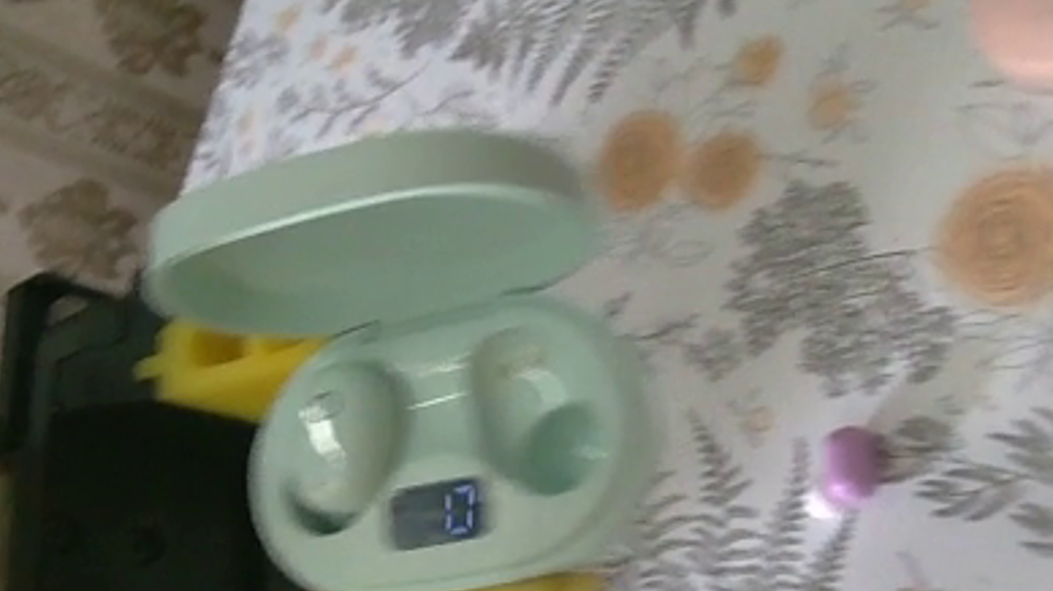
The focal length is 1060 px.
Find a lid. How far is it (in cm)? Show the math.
Pixel: (419, 220)
Endpoints: (144, 286), (579, 183)
Span in pixels = sqrt((579 - 144)**2 + (286 - 183)**2) = 447 px
Actual span ~ 5.7 cm
Distance from the camera = focal length * actual span / span in pixels = 1060 * 5.7 / 447 = 13.5 cm
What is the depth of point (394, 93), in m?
0.51
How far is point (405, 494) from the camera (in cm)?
14.3
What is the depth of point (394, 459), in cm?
14.5
